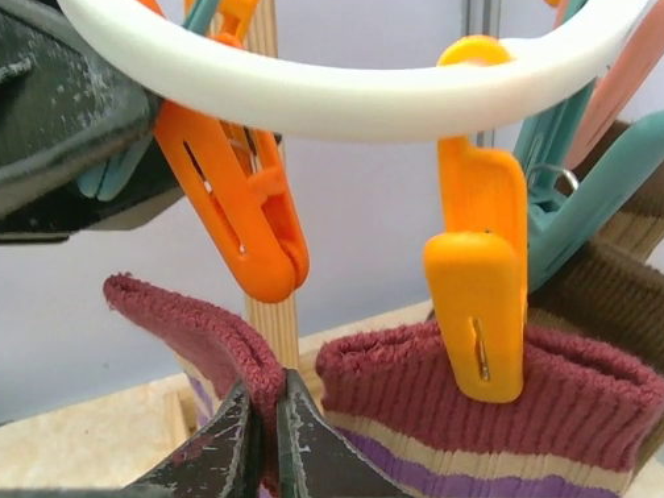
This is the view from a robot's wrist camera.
The side of the image the sock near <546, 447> must move toward to reach the teal clip near <104, 181> is the left.
the on-screen vertical direction for getting the sock to the orange clip near <476, 258> is up
In this photo, the way the teal clip near <104, 181> must go, left or right, to reach the orange clip near <476, 258> is right.
Toward the orange clip near <476, 258>, the teal clip near <104, 181> must move in the image in this vertical direction: down.
the depth move for the orange clip near <476, 258> to reach the teal clip near <104, 181>, relative to the camera, is farther
